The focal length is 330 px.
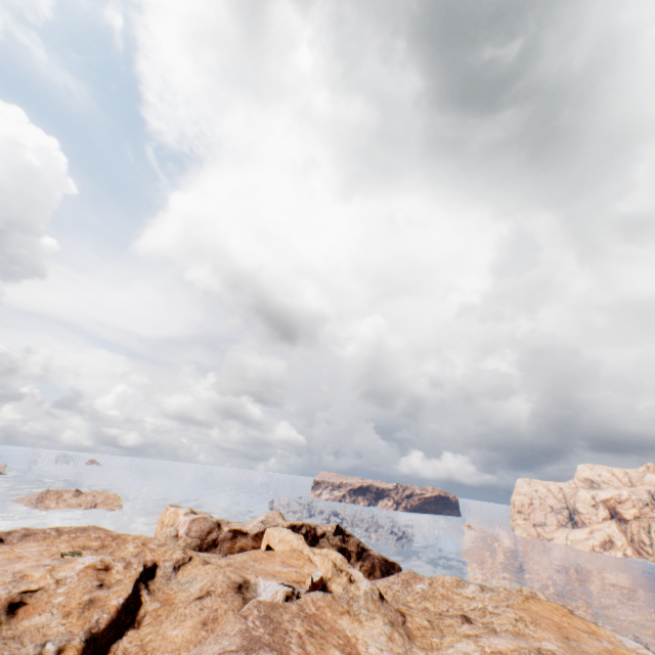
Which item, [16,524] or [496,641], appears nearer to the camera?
[496,641]

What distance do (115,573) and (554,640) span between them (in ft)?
127

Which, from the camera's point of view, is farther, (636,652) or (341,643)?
(636,652)

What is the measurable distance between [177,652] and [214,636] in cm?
349

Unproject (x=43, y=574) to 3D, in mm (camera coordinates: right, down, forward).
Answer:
(-25108, 21851, 28953)

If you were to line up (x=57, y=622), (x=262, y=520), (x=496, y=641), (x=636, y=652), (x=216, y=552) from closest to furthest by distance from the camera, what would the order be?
(x=57, y=622)
(x=496, y=641)
(x=636, y=652)
(x=216, y=552)
(x=262, y=520)

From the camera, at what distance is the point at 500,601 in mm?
33969

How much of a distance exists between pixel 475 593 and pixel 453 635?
1322cm

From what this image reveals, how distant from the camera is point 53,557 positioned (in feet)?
112

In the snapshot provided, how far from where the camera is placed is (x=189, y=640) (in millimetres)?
23250

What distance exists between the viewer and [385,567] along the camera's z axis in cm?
7412

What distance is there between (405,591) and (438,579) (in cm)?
1340

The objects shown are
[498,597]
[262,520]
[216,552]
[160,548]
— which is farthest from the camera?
[262,520]

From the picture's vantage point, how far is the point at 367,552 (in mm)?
74562

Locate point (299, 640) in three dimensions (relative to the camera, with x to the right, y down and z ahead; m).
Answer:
(-1.90, 21.08, 22.08)

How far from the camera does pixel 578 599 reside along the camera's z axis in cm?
7638

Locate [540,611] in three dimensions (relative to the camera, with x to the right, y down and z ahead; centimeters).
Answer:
(2042, 2718, 3134)

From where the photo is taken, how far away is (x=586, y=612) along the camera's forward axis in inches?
2694

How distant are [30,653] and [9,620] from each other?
6.13 meters

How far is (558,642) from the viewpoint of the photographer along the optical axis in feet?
87.2

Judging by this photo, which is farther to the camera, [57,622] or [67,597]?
[67,597]

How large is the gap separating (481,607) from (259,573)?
23.4m

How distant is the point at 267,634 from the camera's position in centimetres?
2150
